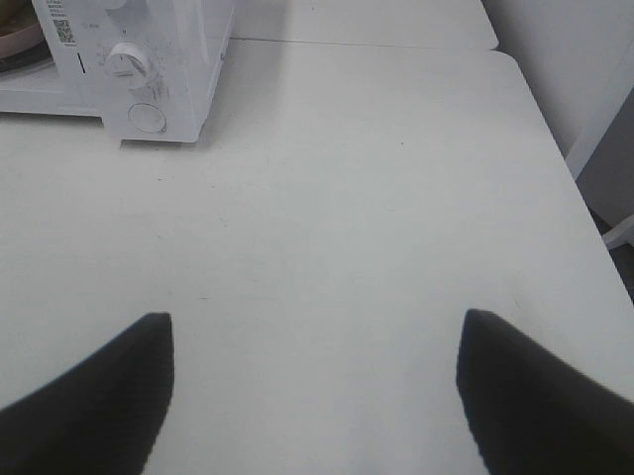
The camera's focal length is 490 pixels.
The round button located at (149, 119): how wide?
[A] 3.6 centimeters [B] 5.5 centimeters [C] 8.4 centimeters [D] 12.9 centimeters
A

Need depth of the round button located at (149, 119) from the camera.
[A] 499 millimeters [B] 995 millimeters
A

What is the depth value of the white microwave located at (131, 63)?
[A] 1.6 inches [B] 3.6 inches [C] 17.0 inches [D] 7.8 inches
C

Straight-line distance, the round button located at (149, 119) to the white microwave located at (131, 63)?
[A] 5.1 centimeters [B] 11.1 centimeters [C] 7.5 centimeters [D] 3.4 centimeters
C

